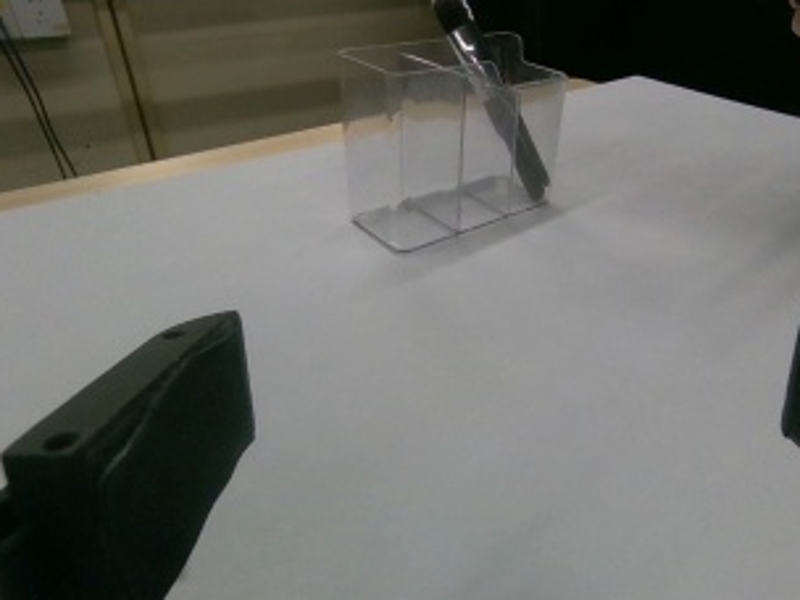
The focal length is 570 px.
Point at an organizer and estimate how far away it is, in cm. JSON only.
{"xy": [451, 135], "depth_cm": 30.8}
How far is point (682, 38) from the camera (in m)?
1.13
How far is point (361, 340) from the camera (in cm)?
26.4
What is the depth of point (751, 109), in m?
0.60
